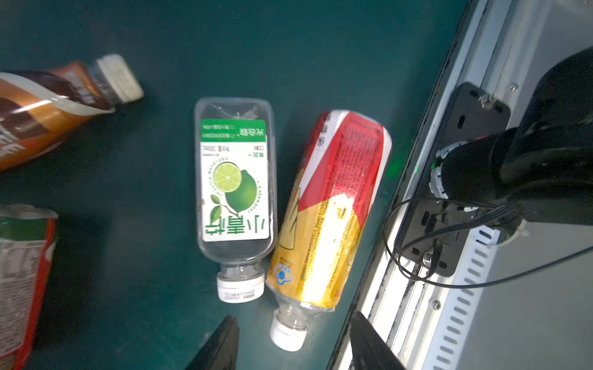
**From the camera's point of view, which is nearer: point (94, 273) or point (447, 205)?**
point (94, 273)

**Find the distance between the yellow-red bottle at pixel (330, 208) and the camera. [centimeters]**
15.4 centimeters

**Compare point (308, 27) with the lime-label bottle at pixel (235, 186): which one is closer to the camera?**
the lime-label bottle at pixel (235, 186)

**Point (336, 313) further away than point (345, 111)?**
yes

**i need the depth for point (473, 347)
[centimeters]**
23.9 centimeters

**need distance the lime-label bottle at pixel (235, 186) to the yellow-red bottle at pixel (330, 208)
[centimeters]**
7.9 centimeters

